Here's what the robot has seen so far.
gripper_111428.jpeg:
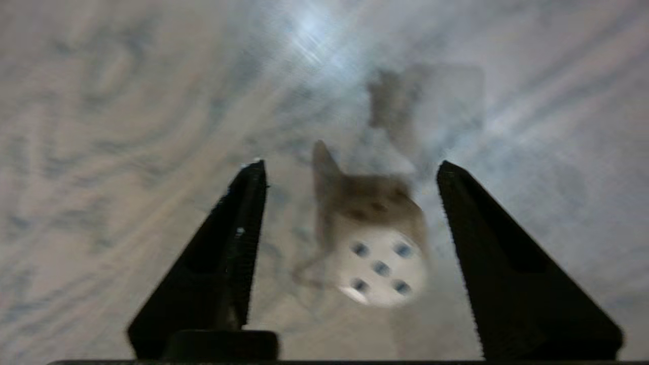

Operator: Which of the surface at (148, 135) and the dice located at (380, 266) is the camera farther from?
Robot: The surface at (148, 135), by depth.
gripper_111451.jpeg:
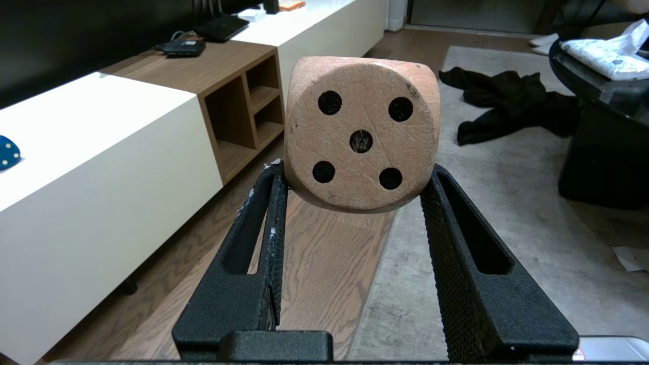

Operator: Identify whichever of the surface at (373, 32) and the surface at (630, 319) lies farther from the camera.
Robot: That's the surface at (373, 32).
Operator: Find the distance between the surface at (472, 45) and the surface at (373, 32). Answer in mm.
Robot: About 797 mm, straight-line.
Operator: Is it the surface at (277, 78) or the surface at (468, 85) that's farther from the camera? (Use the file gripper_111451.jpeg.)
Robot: It would be the surface at (468, 85).
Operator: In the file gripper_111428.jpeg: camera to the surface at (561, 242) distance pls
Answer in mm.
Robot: Roughly 208 mm from the viewpoint.
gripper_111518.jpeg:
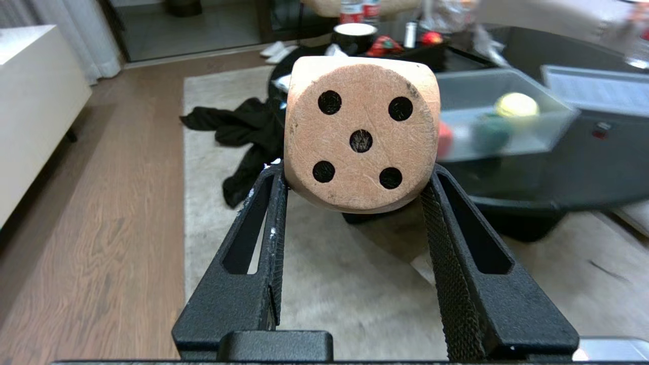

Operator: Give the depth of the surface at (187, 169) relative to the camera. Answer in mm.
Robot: Depth: 1227 mm.
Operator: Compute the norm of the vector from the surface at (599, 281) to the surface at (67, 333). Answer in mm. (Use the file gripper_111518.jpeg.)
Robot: Somewhere around 1295 mm.
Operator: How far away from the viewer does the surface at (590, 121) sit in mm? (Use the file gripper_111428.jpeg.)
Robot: 183 mm.
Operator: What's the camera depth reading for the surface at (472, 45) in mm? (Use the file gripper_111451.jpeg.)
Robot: The depth is 2138 mm.
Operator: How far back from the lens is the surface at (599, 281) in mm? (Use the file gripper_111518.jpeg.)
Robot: 814 mm or so.
